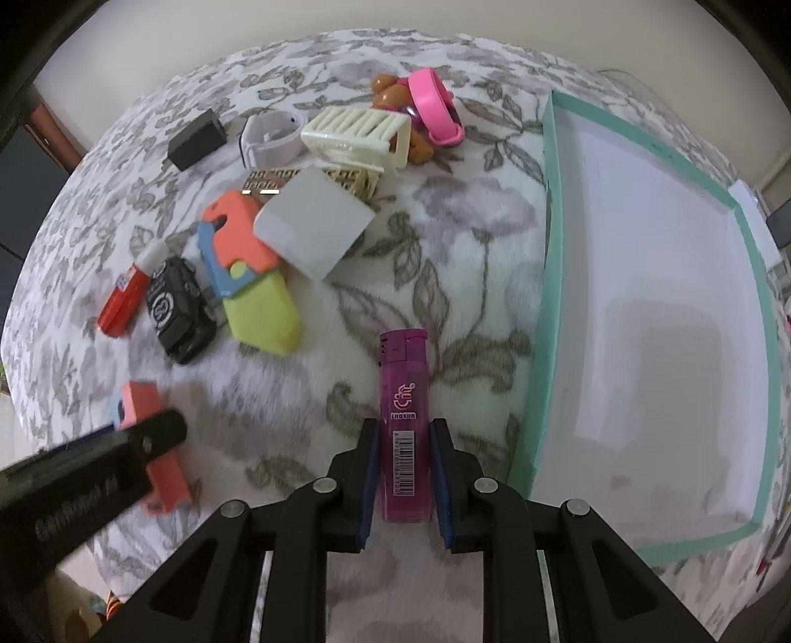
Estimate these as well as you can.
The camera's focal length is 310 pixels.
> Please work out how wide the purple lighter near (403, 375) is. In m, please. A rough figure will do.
0.02 m
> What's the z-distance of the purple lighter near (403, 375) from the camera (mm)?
117 mm
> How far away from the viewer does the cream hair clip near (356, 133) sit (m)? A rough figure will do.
0.12 m
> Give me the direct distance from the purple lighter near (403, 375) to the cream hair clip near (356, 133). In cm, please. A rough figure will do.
12 cm
